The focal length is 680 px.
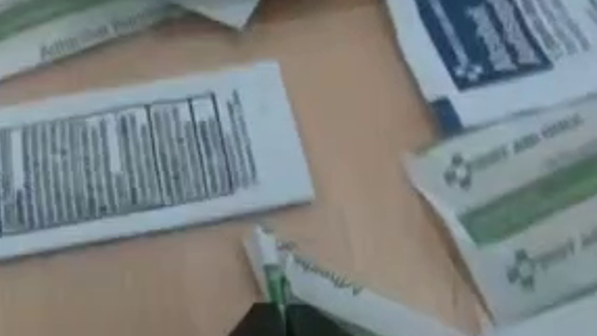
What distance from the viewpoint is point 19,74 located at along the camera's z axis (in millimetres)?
130

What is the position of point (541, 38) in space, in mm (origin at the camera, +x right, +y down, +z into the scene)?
(45, -24, 135)

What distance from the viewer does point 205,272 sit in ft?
0.378

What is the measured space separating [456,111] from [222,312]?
0.183 ft

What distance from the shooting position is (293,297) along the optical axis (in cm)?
11.4

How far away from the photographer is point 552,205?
0.121m

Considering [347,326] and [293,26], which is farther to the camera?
[293,26]

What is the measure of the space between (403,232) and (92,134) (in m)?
0.060

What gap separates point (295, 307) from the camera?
0.349ft

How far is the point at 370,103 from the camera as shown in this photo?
0.129 m

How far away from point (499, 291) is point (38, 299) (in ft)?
0.256

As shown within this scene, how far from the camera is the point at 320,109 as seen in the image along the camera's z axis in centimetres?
12.8

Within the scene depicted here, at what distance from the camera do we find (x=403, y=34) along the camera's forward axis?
135 mm

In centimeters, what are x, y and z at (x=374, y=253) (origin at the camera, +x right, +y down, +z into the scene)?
(1.3, 1.5, 11.7)

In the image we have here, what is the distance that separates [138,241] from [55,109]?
1.27 inches

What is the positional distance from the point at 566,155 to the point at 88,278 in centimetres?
8.6

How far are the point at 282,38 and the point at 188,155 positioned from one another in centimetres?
3.0

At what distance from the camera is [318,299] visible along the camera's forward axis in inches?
4.48

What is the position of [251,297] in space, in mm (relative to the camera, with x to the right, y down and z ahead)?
(-8, 22, 114)

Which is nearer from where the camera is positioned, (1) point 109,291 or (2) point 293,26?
(1) point 109,291

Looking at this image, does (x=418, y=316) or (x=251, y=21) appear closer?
(x=418, y=316)
